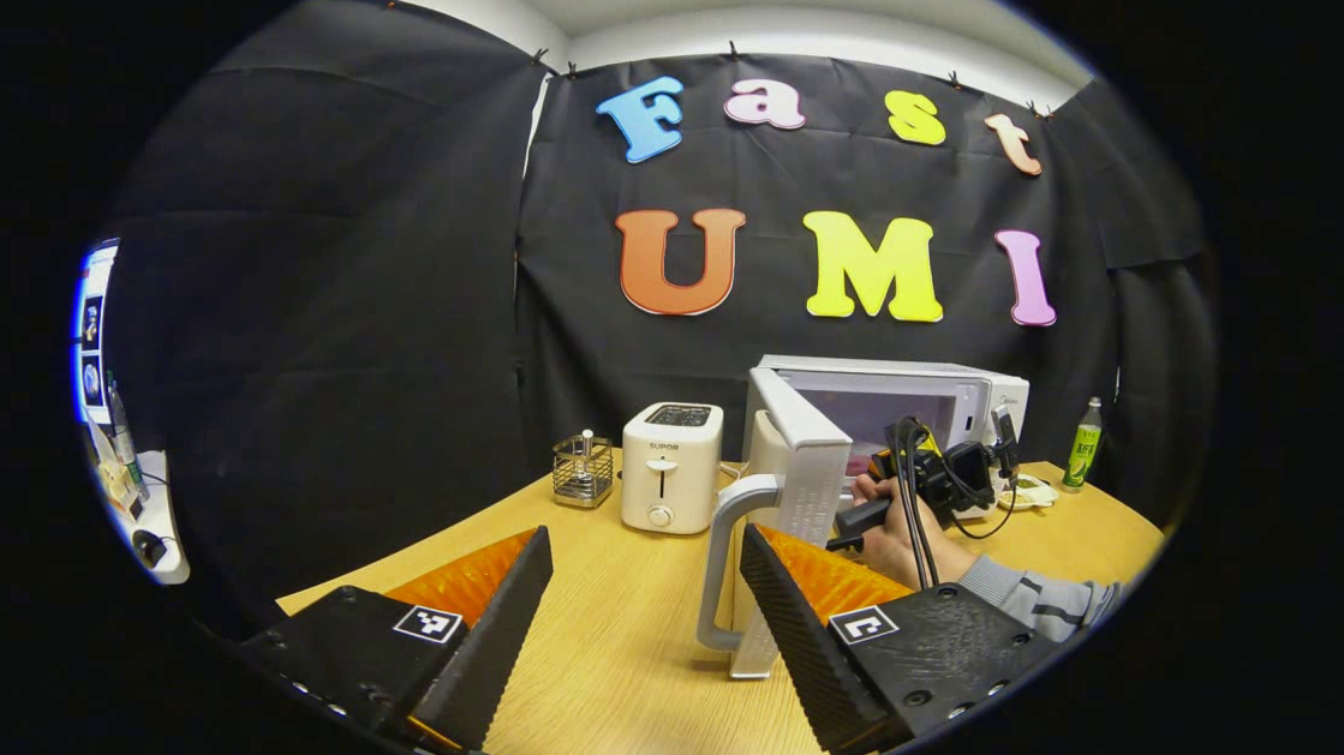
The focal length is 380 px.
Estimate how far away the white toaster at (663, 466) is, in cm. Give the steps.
Real span ≈ 11.8 cm
Opposite edges: (623, 464), (719, 471)
Span in pixels = √((719 − 623)² + (471 − 464)²) = 96 px
Distance = focal length × real span ÷ span in pixels = 380 × 11.8 ÷ 96 = 46.7 cm
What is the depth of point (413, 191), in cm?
64.1
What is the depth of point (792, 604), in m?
0.085
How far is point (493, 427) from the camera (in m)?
0.852
